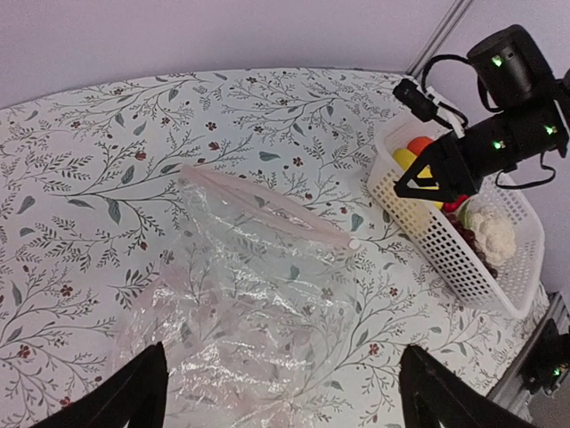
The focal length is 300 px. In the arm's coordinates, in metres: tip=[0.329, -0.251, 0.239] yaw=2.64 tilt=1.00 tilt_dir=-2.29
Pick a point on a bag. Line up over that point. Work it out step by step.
Bag: at (259, 304)
Spot straight below the gripper: (214, 365)
Gap right in the image ≈ 0.047 m
Gap up in the image ≈ 0.072 m
Image right, in the arm's axes = (cos(yaw), sin(yaw)) = (cos(2.64), sin(2.64)) = (-0.877, 0.481)
Image up, in the arm's axes = (-sin(yaw), cos(yaw)) = (-0.481, -0.877)
Move = gap right × image right + gap up × image up = 0.047 × (-0.877, 0.481) + 0.072 × (-0.481, -0.877) = (-0.076, -0.041) m
Target = tip + move = (0.329, -0.251) + (-0.076, -0.041) = (0.253, -0.292) m
Length of the move = √((-0.076)² + (-0.041)²) = 0.086 m
Lined up before moving (within 0.02 m)? 0.086 ≥ 0.02, so no
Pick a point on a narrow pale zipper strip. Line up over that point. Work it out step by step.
Narrow pale zipper strip: at (268, 208)
Spot straight below the gripper: (214, 365)
Gap right in the image ≈ 0.055 m
Gap up in the image ≈ 0.200 m
Image right, in the arm's axes = (cos(yaw), sin(yaw)) = (cos(2.64), sin(2.64)) = (-0.877, 0.481)
Image up, in the arm's axes = (-sin(yaw), cos(yaw)) = (-0.481, -0.877)
Move = gap right × image right + gap up × image up = 0.055 × (-0.877, 0.481) + 0.200 × (-0.481, -0.877) = (-0.144, -0.149) m
Target = tip + move = (0.329, -0.251) + (-0.144, -0.149) = (0.185, -0.400) m
Length of the move = √((-0.144)² + (-0.149)²) = 0.207 m
Lined up before moving (within 0.02 m)? 0.207 ≥ 0.02, so no
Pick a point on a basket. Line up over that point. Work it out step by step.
Basket: at (463, 259)
Spot straight below the gripper: (214, 365)
Gap right in the image ≈ 0.305 m
Gap up in the image ≈ 0.119 m
Image right, in the arm's axes = (cos(yaw), sin(yaw)) = (cos(2.64), sin(2.64)) = (-0.877, 0.481)
Image up, in the arm's axes = (-sin(yaw), cos(yaw)) = (-0.481, -0.877)
Move = gap right × image right + gap up × image up = 0.305 × (-0.877, 0.481) + 0.119 × (-0.481, -0.877) = (-0.325, 0.042) m
Target = tip + move = (0.329, -0.251) + (-0.325, 0.042) = (0.004, -0.209) m
Length of the move = √((-0.325)² + 0.042²) = 0.328 m
Lined up before moving (within 0.02 m)? 0.328 ≥ 0.02, so no
